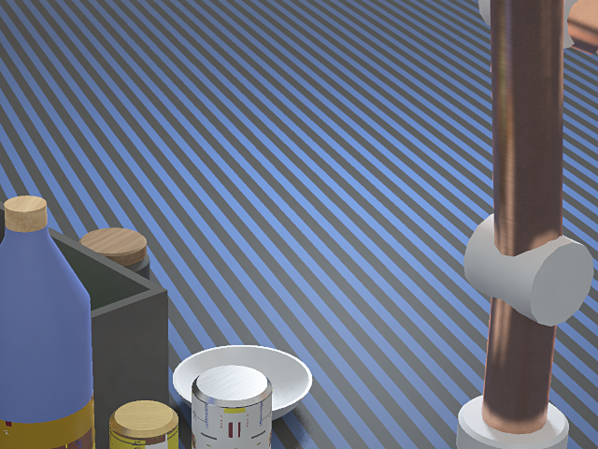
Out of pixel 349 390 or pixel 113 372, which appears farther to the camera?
pixel 349 390

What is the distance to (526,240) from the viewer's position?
1259mm

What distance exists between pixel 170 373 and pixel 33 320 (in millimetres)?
431

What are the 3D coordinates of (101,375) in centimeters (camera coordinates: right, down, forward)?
(-16.5, 12.6, 125.5)

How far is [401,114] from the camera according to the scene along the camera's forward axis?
2226 millimetres

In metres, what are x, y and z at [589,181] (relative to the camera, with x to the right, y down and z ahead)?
(0.386, -0.058, 1.999)

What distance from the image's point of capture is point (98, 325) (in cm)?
123.5

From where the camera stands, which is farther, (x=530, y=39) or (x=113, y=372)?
(x=113, y=372)

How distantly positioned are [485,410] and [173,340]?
36.6cm

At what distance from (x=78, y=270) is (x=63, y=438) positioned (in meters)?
0.27

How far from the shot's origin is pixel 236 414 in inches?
47.52

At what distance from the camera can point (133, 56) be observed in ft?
8.05

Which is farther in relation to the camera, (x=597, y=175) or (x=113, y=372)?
(x=597, y=175)

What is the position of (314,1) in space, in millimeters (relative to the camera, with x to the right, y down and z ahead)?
(29, -415, 2800)

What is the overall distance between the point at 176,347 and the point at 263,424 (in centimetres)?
33.4

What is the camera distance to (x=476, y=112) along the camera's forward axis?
7.357ft

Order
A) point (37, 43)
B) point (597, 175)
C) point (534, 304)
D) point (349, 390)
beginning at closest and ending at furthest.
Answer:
1. point (534, 304)
2. point (349, 390)
3. point (597, 175)
4. point (37, 43)

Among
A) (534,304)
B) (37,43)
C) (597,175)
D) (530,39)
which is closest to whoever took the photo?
(530,39)

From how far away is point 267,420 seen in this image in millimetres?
1231

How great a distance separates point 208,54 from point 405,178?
1.983 feet

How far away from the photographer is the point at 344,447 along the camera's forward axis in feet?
4.51

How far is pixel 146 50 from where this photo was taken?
8.169 ft

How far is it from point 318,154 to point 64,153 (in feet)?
1.13
